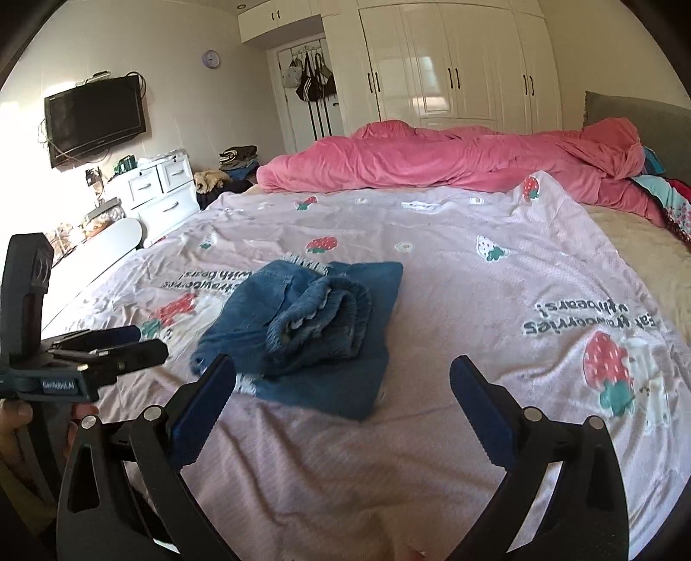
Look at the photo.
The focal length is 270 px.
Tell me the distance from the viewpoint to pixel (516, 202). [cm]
47.9 centimetres
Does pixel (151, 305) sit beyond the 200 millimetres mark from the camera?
yes
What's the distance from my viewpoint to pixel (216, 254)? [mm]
515 millimetres
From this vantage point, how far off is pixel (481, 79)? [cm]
169.4 centimetres
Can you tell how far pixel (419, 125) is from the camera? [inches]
86.5 inches
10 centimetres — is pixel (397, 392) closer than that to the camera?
no
